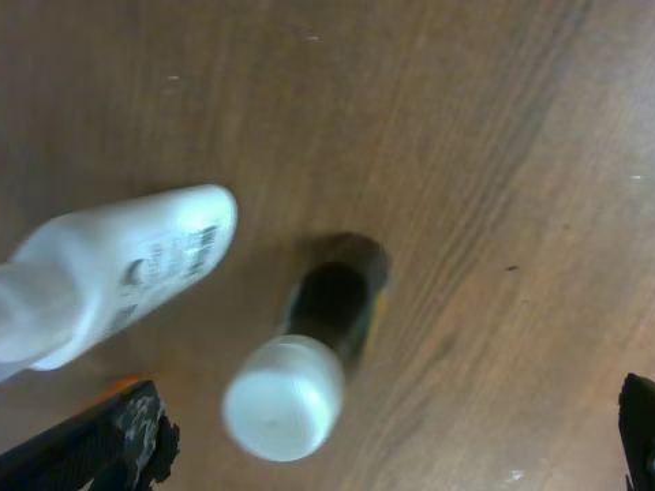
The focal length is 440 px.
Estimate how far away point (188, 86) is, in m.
0.212
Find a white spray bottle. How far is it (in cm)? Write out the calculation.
Pixel: (112, 258)
Edges: (42, 227), (106, 336)
Apparent span = sqrt((106 - 42)**2 + (336 - 227)**2) = 126 px
Actual span ~ 4.2 cm
Distance from the camera = focal length * actual span / apparent span = 440 * 4.2 / 126 = 14.7 cm
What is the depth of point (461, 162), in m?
0.201
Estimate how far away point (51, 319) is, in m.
0.129
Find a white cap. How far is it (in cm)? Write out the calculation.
Pixel: (285, 393)
Edges: (257, 454), (314, 339)
Apparent span = sqrt((314 - 257)**2 + (454 - 339)**2) = 128 px
Actual span ~ 3.4 cm
Distance from the camera = focal length * actual span / apparent span = 440 * 3.4 / 128 = 11.7 cm
